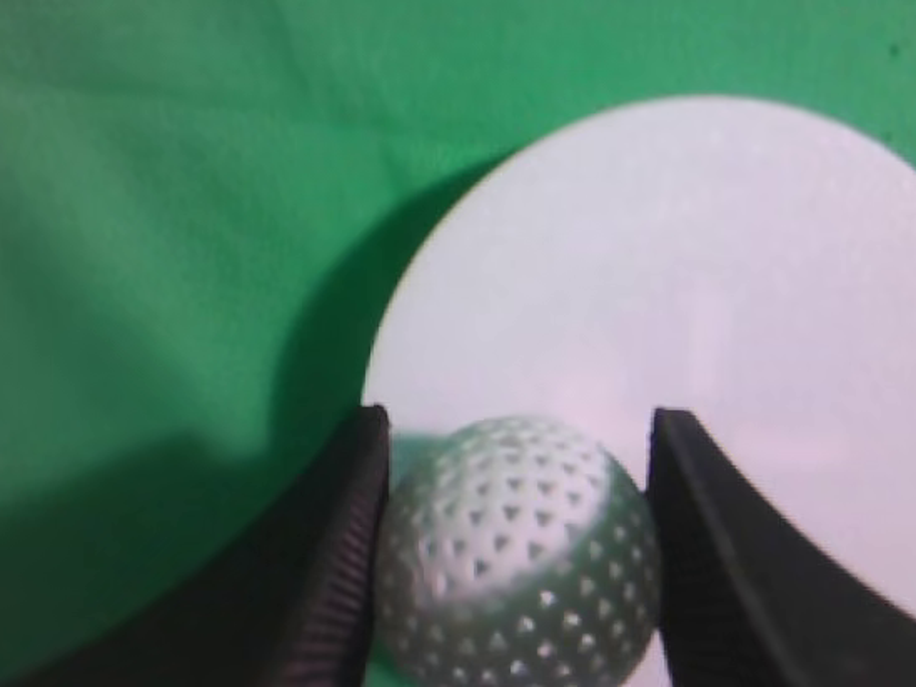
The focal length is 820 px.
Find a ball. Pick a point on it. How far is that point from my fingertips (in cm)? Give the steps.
Where the fingertips would meet: at (526, 474), depth ≈ 12.0 cm
Ball: at (521, 552), depth ≈ 9.7 cm
Ahead = object depth − fingertip depth = 9.7 − 12.0 = -2.3 cm
Right of the fingertips ≈ -0.1 cm
Down from the fingertips ≈ 0.3 cm
Straight-line distance = √(ahead² + right² + down²) = √((-2.3)² + (-0.1)² + 0.3²) = 2.3 cm
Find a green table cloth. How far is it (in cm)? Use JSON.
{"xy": [177, 135], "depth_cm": 16.5}
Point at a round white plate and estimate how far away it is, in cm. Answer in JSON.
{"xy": [761, 322], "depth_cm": 14.7}
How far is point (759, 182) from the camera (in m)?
0.144
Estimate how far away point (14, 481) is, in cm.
16.8
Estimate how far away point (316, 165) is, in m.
0.162
